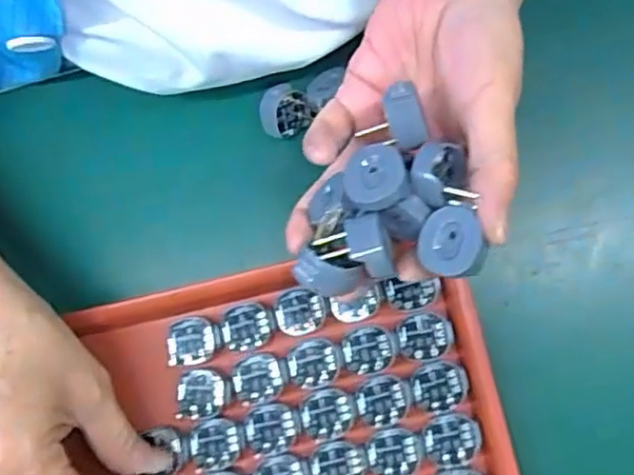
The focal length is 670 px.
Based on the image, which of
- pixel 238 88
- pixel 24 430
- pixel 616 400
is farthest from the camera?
pixel 616 400

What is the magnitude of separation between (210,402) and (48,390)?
3.25 inches

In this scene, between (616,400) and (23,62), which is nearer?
(23,62)

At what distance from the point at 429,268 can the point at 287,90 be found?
144mm

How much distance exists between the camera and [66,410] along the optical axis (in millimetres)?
320

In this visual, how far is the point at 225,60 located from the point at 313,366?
0.534 ft

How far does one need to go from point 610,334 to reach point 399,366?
18.2 centimetres

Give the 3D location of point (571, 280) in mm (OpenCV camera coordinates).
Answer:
(181, 30, 462)

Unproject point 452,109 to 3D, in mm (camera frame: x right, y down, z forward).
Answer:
(58, -55, 277)

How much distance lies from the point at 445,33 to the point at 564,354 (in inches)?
11.02

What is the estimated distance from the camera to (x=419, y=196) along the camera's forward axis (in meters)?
0.270

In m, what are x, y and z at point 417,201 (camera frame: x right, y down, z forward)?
(0.042, -0.015, 0.271)

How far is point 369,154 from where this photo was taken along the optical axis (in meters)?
0.270

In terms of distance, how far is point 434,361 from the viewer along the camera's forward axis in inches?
13.68

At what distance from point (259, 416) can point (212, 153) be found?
148 mm

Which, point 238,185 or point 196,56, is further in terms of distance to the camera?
point 238,185

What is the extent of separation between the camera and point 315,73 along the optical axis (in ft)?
1.195

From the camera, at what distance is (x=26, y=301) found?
0.327 meters

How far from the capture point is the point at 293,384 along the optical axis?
1.167ft

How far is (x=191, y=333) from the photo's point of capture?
36.8 cm

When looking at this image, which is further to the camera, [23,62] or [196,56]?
[23,62]

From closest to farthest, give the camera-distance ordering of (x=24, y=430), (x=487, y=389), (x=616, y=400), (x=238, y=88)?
1. (x=24, y=430)
2. (x=487, y=389)
3. (x=238, y=88)
4. (x=616, y=400)

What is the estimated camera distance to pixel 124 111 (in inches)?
15.80
